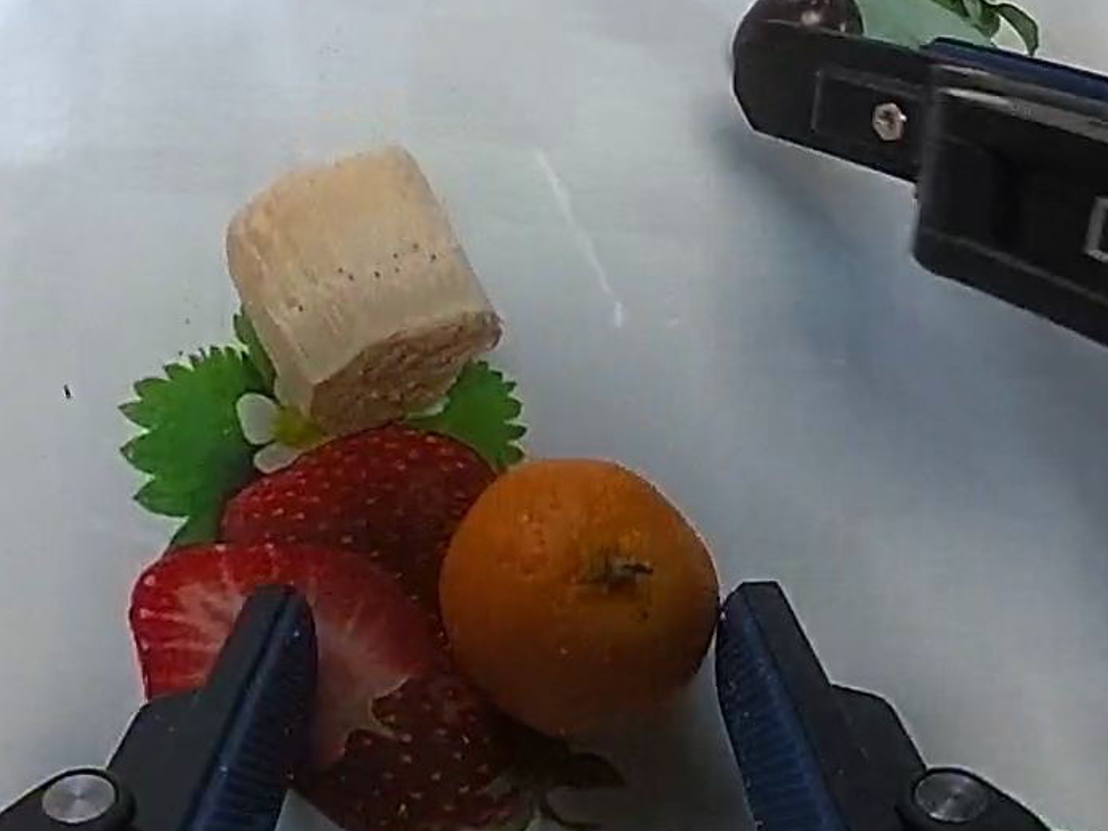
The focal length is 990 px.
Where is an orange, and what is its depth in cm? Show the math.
Pixel: (576, 592)
Edges: (477, 499), (675, 697)
Size in pixels = √((675 − 477)² + (697 − 499)²) = 280 px
Real size ≈ 3.4 cm
Depth = focal length × real size / size in pixels = 990 × 3.4 / 280 = 12.0 cm
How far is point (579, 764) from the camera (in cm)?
12.5
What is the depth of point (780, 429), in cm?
15.8
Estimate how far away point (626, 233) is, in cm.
17.0
